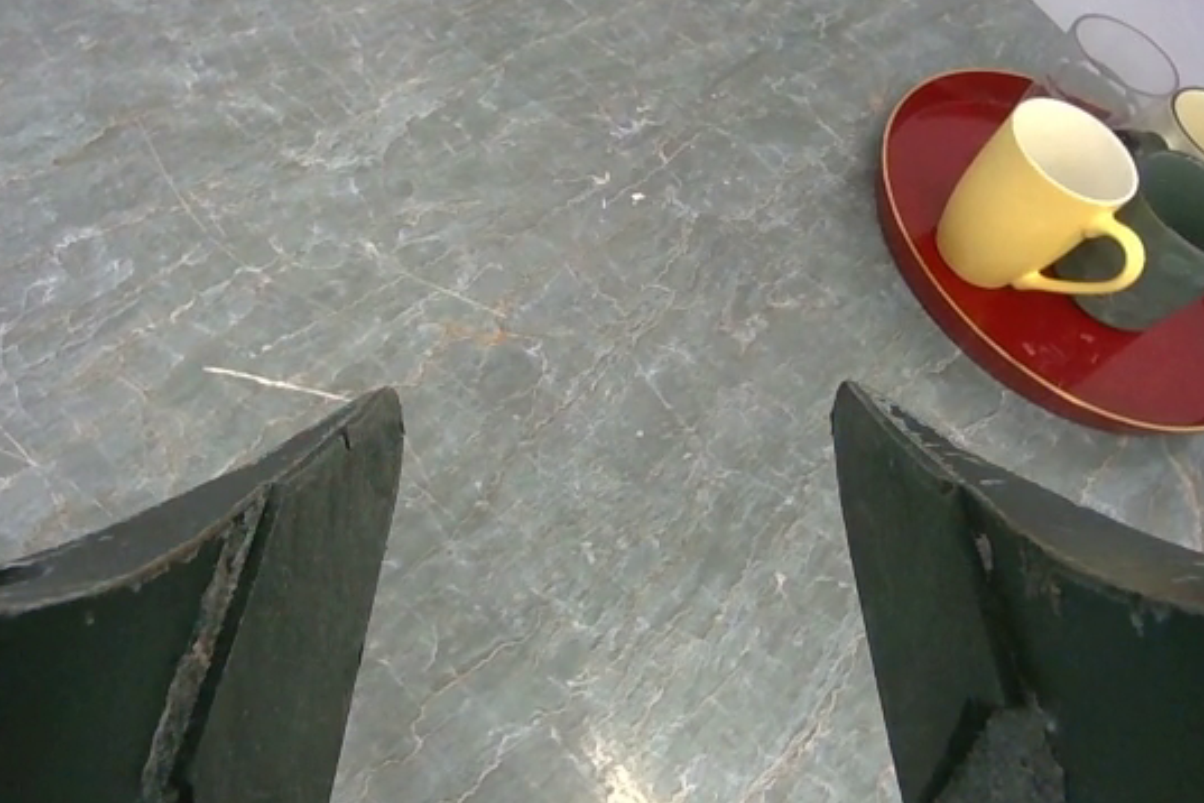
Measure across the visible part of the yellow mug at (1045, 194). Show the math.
Actual span: about 9.5 cm
Edge pixels: (955, 187), (1127, 201)
Span in the image = sqrt((1127 - 955)^2 + (201 - 187)^2) = 173 px
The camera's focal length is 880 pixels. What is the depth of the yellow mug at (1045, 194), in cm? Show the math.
Distance from the camera = focal length * actual span / span in the image = 880 * 9.5 / 173 = 48.3 cm
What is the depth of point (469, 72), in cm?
54.9
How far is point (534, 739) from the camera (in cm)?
35.2
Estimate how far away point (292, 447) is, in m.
0.110
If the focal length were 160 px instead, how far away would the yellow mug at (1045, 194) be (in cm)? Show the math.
Distance from the camera = focal length * actual span / span in the image = 160 * 9.5 / 173 = 8.8 cm
